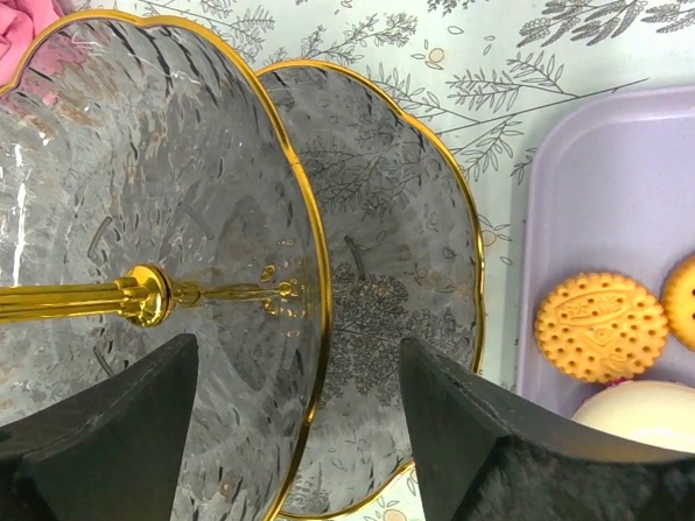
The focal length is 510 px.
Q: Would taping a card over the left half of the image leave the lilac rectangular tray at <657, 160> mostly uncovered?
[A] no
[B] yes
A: B
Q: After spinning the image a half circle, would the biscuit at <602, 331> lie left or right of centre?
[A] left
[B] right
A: A
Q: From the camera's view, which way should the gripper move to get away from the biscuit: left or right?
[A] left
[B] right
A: A
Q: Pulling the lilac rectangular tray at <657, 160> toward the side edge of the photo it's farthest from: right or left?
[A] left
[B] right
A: A
